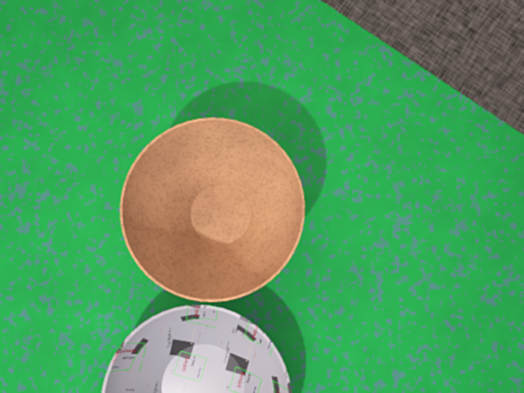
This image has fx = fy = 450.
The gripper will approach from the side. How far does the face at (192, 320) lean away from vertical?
42 degrees.
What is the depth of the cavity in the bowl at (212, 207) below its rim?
7 centimetres.
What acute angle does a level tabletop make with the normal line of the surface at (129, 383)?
43 degrees.
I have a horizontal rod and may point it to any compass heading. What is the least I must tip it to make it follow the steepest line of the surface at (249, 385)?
39 degrees.
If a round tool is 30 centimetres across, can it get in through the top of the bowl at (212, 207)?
No.
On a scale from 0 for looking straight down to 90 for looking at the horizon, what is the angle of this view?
7 degrees.
